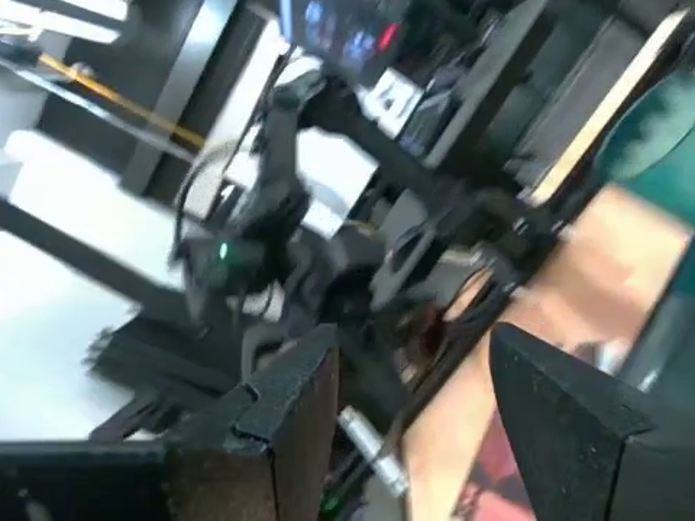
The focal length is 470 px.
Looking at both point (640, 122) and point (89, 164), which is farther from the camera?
point (89, 164)

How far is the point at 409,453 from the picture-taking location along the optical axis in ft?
2.311

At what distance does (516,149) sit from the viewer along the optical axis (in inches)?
126.77

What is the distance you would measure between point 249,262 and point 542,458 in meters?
0.374

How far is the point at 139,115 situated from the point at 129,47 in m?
0.442

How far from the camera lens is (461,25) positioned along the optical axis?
1390 millimetres

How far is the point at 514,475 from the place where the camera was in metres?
0.463

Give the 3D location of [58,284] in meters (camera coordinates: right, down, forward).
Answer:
(-1.965, 0.163, 3.287)

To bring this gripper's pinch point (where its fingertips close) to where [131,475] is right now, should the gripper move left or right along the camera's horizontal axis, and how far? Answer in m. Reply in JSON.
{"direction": "left", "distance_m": 0.033}

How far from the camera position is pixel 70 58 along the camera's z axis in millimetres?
3270

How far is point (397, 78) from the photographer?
307.8cm

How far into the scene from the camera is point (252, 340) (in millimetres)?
368

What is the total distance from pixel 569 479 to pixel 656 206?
0.295 m

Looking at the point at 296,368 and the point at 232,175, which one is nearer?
the point at 296,368

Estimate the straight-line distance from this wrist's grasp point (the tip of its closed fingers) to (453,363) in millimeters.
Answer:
639

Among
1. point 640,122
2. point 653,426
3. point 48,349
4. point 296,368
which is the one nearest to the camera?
point 653,426

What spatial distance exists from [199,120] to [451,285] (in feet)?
9.794

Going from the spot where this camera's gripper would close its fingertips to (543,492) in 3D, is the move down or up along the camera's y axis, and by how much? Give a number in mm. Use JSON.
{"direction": "down", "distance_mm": 22}

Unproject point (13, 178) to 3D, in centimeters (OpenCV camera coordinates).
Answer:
(-237.7, -58.3, 345.1)

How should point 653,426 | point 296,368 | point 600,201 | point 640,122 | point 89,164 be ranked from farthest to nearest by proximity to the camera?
1. point 89,164
2. point 600,201
3. point 640,122
4. point 296,368
5. point 653,426

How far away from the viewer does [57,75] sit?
3216 millimetres

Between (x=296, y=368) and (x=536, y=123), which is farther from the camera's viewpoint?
(x=536, y=123)

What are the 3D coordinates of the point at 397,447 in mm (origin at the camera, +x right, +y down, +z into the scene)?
(81, 302, 750)

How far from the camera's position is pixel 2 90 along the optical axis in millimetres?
3056

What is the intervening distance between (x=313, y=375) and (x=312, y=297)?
1.113 feet

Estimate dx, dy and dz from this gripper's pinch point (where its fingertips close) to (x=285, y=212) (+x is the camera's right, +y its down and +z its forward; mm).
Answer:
(-77, -66, 358)

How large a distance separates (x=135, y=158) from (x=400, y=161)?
339.9cm
